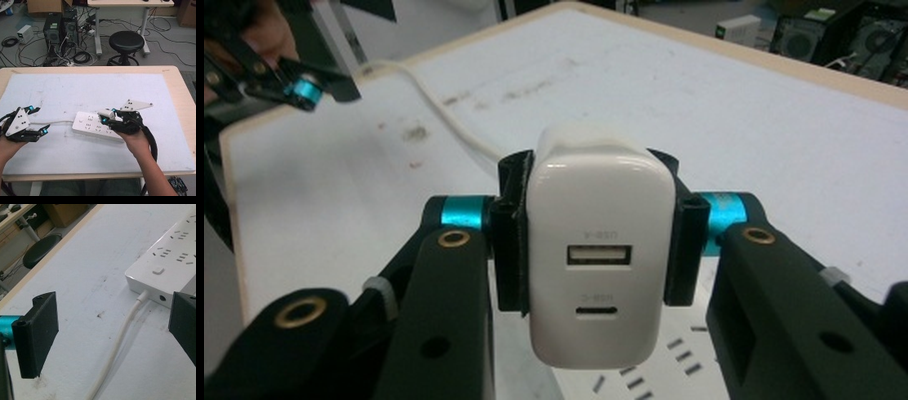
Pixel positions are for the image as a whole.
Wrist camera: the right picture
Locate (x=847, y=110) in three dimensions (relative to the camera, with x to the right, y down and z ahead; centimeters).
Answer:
(26.1, -7.9, 32.0)

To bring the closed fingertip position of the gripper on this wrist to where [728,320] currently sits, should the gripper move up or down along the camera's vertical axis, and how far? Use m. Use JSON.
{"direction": "down", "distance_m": 0.019}

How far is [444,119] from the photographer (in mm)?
389

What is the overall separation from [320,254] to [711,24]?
218.7 centimetres

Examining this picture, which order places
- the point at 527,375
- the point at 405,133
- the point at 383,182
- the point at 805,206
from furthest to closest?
the point at 405,133 → the point at 383,182 → the point at 805,206 → the point at 527,375

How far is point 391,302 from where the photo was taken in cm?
7.3

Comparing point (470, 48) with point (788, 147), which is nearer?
point (788, 147)

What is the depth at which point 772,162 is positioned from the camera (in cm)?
28.5

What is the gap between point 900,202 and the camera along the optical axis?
24.3 cm

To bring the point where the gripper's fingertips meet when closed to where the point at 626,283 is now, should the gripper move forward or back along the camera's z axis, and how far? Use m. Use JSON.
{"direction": "back", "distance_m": 0.024}

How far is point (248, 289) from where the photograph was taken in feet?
0.839

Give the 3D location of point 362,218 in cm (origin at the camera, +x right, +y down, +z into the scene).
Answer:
(-15.7, 1.6, 29.3)

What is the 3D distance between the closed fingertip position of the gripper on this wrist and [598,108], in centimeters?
27.8

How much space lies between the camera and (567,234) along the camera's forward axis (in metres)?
0.084

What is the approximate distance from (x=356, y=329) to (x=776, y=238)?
8.3 centimetres

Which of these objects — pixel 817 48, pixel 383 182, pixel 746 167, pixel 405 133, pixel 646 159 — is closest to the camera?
pixel 646 159

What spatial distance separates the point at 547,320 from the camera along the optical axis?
0.304 feet

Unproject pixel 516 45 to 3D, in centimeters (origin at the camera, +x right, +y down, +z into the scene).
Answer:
(-5.5, -21.7, 51.0)

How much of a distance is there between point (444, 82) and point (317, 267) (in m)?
0.276

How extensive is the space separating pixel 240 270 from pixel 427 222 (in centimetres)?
27.7

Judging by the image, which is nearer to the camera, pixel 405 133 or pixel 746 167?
pixel 746 167

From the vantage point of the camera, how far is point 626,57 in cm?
44.7

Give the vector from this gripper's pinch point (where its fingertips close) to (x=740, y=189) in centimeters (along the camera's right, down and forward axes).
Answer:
(13.0, -1.4, 15.6)

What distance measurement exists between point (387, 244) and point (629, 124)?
23.5 centimetres

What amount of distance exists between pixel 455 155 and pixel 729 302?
301mm

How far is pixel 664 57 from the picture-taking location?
435 mm
